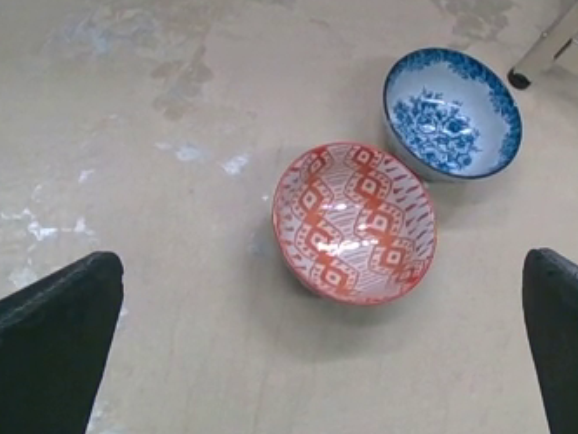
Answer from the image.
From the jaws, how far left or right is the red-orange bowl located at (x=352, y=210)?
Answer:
0.5 centimetres right.
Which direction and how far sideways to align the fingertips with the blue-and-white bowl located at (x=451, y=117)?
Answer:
9.1 centimetres right.
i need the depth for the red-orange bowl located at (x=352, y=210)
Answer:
51.4 centimetres.
